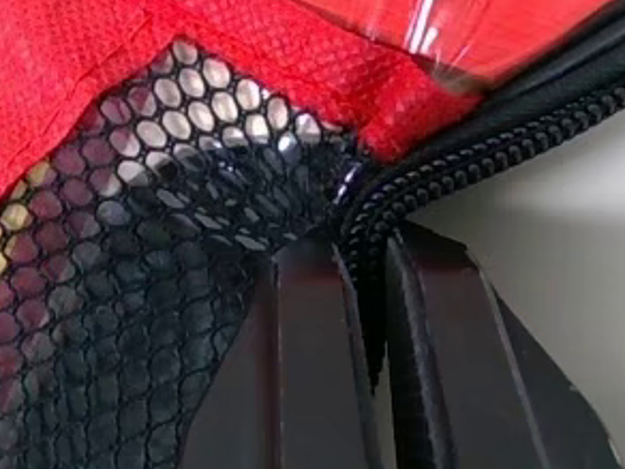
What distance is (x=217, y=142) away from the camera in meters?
0.10

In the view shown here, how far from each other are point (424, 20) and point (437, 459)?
0.165 ft

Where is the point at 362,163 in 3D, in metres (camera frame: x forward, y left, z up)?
(0.096, -0.006, 0.008)

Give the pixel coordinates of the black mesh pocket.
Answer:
[13, 377]

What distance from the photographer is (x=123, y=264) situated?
0.341 feet

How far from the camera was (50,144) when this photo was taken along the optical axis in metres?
0.10

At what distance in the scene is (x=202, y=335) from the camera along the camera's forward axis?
0.335ft

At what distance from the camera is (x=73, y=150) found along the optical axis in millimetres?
104

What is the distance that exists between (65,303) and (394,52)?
0.05 metres

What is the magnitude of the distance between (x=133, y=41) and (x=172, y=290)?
0.03m

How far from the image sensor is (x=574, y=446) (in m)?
0.07

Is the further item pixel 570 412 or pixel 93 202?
pixel 93 202

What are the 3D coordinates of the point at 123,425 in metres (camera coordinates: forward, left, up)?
(0.102, 0.023, -0.023)

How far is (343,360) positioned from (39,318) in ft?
0.16

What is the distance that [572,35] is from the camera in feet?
0.29

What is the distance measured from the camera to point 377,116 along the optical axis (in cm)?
9.4

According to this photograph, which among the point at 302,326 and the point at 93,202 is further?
the point at 93,202
